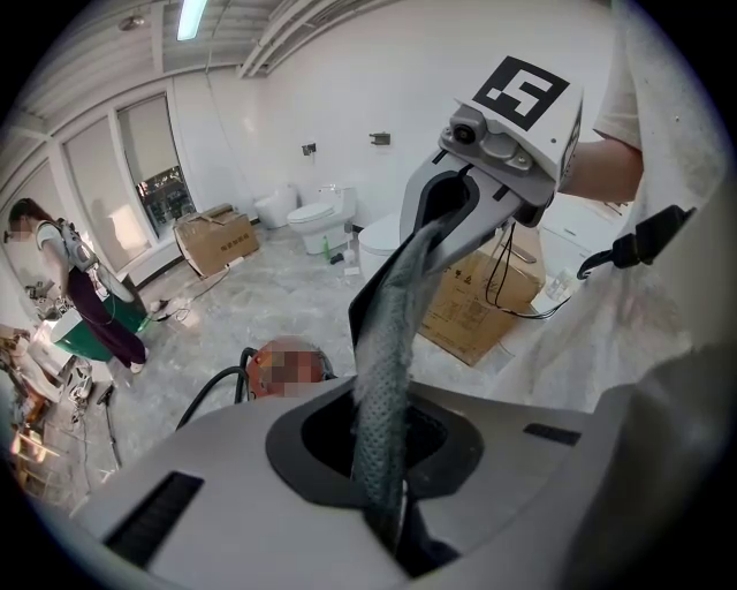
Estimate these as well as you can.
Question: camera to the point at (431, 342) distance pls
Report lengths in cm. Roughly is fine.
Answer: 102 cm or so.

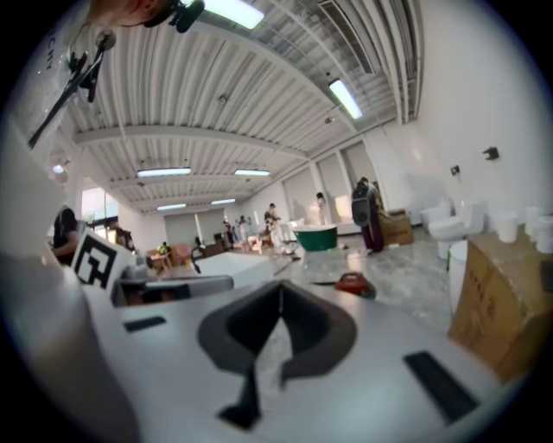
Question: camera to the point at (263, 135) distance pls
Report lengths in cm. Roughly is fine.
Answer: 268 cm or so.

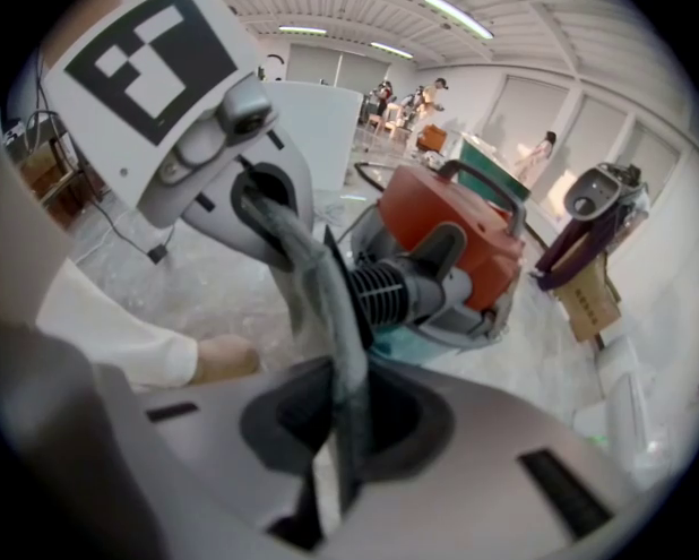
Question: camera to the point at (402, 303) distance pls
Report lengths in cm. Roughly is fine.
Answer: 12 cm or so.

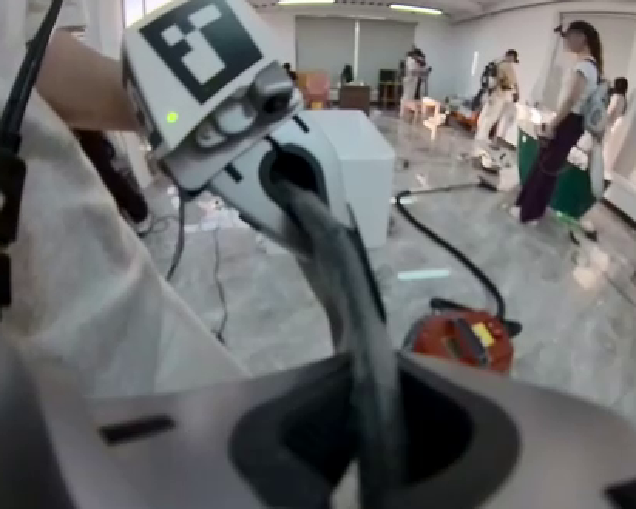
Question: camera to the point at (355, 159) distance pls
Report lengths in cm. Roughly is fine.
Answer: 104 cm or so.

